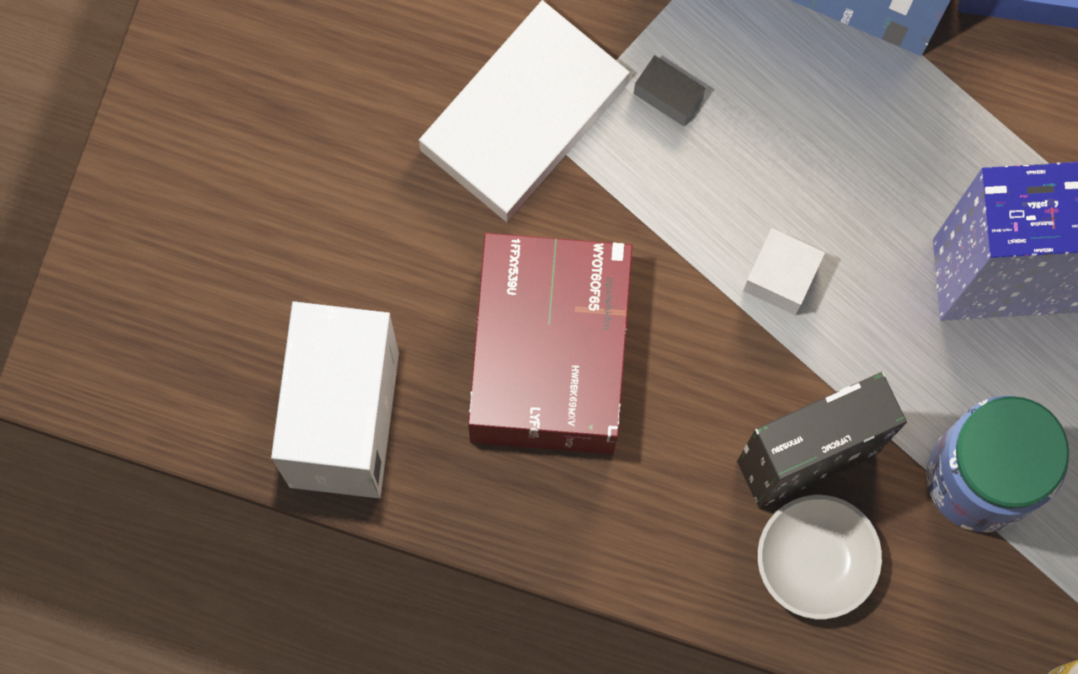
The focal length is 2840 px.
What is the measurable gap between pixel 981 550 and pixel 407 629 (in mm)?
875

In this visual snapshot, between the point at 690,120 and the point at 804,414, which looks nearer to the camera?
the point at 804,414

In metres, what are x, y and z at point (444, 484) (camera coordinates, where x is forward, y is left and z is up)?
(1.989, 0.066, -0.103)

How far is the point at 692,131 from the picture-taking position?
2.035 m

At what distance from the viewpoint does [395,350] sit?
1.961 meters

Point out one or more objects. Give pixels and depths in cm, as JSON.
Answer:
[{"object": "cube", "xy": [783, 271], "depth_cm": 197.6}, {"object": "jar", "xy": [998, 463], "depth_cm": 186.2}]

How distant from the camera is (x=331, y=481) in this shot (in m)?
1.922

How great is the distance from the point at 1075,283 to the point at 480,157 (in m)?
0.421

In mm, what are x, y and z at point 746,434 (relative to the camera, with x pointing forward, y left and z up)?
(1998, -146, -68)

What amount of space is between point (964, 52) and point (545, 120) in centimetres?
31.1

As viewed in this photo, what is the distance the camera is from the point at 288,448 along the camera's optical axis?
1.837 meters

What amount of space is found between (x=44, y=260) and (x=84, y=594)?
0.785 meters

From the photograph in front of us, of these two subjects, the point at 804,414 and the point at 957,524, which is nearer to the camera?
the point at 804,414

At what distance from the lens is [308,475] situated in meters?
1.905

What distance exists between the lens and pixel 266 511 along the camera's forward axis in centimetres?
275.1

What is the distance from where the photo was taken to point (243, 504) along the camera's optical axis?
2752mm

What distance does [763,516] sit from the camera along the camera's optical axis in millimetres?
1987
